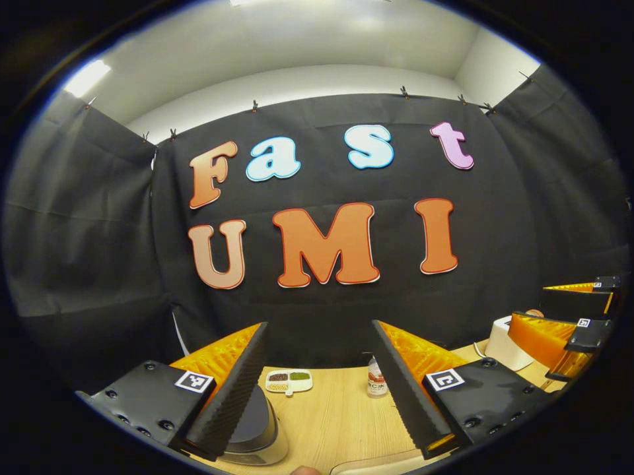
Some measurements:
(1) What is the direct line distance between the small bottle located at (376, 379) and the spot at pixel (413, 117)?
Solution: Approx. 110.7 centimeters.
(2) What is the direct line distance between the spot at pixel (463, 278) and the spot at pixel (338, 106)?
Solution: Approx. 99.0 centimeters.
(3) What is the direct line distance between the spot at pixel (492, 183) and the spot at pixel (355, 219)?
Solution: Approx. 64.9 centimeters.
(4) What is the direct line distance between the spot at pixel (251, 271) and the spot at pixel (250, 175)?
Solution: Approx. 46.1 centimeters.
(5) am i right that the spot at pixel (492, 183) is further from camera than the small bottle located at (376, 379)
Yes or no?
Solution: Yes.
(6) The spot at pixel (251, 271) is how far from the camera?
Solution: Approx. 80.4 centimeters.
